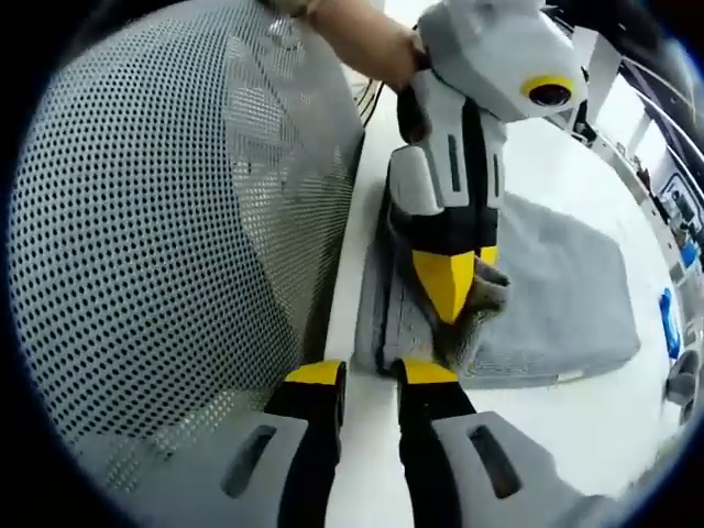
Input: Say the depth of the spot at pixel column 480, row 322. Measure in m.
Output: 0.105 m
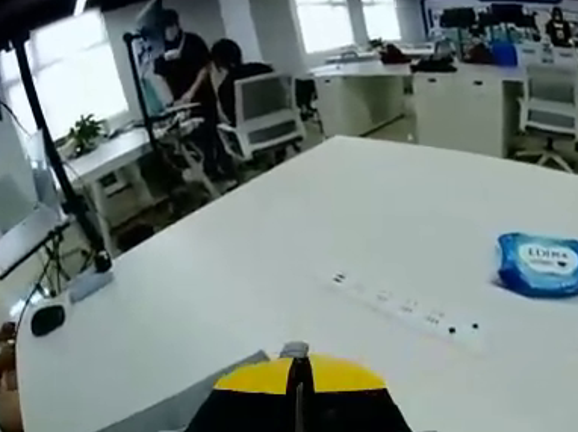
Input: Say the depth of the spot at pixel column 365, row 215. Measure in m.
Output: 0.646 m
